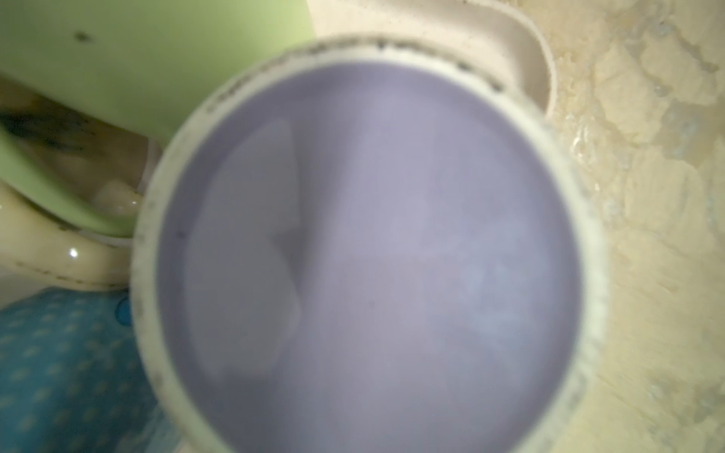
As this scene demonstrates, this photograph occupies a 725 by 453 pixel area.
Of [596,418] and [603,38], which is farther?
[596,418]

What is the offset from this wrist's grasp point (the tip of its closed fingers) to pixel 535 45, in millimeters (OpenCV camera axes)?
(82, -123, 17)

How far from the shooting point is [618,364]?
5.05 inches

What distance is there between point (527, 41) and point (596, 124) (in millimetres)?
47

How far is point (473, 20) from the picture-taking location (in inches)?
4.43

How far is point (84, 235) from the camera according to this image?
0.302 ft

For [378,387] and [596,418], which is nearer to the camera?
[378,387]

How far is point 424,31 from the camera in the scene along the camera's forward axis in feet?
0.376

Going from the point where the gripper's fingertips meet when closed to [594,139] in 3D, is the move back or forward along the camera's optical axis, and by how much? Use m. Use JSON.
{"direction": "forward", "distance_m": 0.021}

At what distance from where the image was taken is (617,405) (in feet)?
0.428

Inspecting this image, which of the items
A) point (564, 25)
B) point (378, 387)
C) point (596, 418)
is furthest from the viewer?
point (596, 418)

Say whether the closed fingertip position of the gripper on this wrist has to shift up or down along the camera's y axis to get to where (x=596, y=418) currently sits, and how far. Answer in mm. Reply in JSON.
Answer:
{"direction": "down", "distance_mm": 46}

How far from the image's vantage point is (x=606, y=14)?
0.358ft

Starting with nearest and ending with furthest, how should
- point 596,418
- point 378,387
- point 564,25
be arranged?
point 378,387 → point 564,25 → point 596,418

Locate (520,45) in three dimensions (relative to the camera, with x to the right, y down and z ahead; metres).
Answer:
(0.077, -0.073, 0.113)

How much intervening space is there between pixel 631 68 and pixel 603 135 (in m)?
0.028

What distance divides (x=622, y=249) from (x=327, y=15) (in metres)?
0.174

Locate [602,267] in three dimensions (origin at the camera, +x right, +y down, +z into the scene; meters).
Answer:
(0.108, 0.019, 0.108)

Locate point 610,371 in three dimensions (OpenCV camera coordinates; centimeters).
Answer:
(13.2, 7.2, 12.9)

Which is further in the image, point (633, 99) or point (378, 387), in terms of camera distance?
point (633, 99)

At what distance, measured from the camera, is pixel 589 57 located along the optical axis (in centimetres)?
11.1

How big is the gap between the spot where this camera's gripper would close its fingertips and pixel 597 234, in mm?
117

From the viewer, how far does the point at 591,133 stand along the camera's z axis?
0.116m

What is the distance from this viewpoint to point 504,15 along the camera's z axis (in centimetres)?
11.1

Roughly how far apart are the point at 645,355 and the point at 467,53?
0.541ft

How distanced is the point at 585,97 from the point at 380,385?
14.2cm

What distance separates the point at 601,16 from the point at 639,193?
7.6 centimetres
